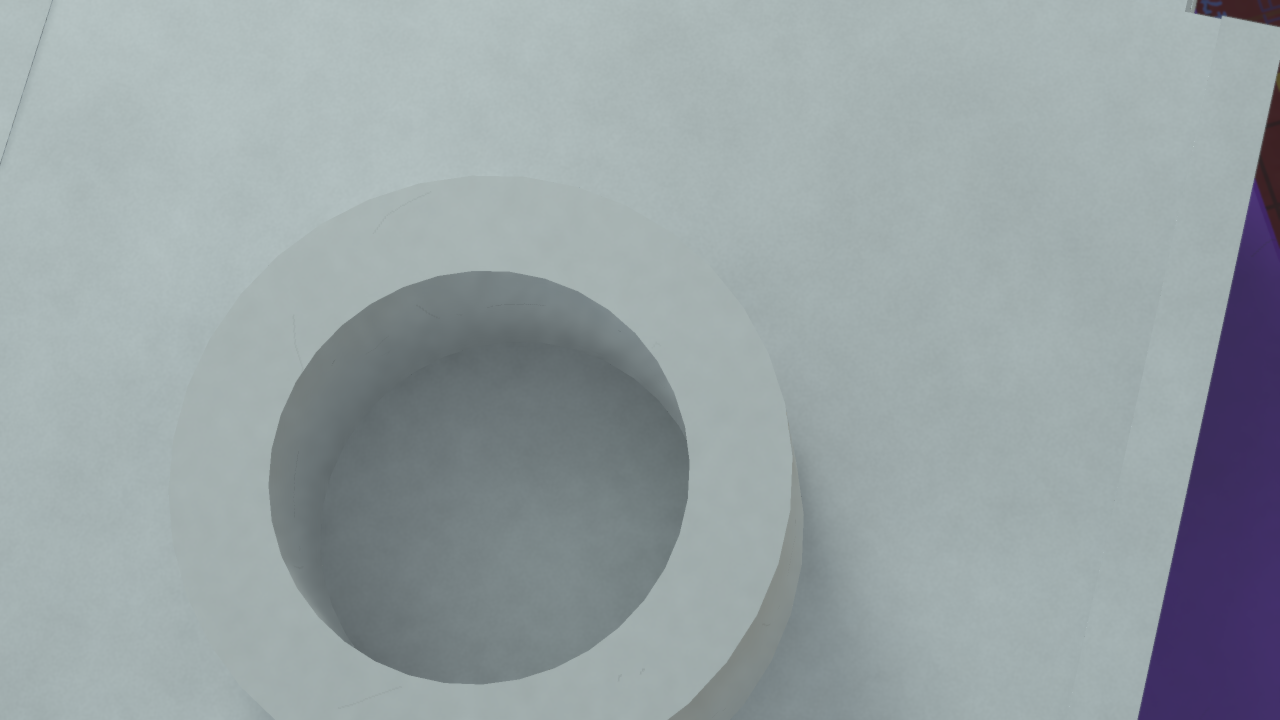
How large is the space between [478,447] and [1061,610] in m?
0.117

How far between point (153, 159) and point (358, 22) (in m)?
0.050

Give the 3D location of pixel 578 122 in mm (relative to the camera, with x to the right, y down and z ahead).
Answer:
(-12, -48, 617)

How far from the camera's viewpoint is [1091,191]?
0.603 metres

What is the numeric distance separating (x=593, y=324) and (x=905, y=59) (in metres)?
0.090

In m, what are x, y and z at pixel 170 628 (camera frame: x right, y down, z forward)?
(-0.091, 0.052, 0.597)

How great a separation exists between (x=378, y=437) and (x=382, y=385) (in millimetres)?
11

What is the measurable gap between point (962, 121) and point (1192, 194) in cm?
4.7

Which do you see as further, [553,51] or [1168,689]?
[1168,689]

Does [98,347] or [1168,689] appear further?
[1168,689]

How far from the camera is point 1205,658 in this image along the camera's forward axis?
3.339 ft

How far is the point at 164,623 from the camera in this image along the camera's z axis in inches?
23.53

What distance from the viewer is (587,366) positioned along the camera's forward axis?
1.980ft

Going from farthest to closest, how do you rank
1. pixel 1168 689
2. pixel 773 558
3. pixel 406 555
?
pixel 1168 689 > pixel 406 555 > pixel 773 558

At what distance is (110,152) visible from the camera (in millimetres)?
625

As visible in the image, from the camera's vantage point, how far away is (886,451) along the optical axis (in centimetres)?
59.3

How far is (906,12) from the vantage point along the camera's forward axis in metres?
0.617

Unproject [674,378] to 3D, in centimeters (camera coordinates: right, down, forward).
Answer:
(0.6, 0.3, 55.1)

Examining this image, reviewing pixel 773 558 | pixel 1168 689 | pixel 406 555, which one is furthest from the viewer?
pixel 1168 689

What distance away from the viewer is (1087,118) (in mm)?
607

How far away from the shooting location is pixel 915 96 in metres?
0.612

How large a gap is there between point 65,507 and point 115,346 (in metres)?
0.034
